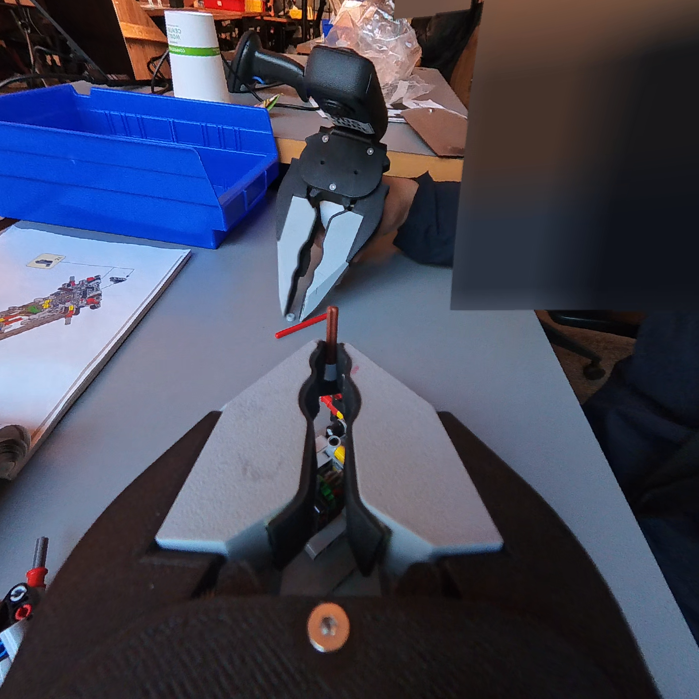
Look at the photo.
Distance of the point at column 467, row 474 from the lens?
Roughly 7.7 centimetres.

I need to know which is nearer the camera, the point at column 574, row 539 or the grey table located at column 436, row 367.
The point at column 574, row 539.

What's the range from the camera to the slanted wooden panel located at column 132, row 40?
Roughly 72.6 centimetres.

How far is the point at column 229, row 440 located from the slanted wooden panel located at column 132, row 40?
Roughly 97.6 centimetres.

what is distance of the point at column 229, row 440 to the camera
Roughly 8.3 centimetres.

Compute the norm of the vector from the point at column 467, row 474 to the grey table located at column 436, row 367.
Roughly 22.1 centimetres.

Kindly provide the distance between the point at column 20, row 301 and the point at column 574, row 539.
Roughly 40.3 centimetres.

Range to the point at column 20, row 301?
Roughly 29.4 centimetres.

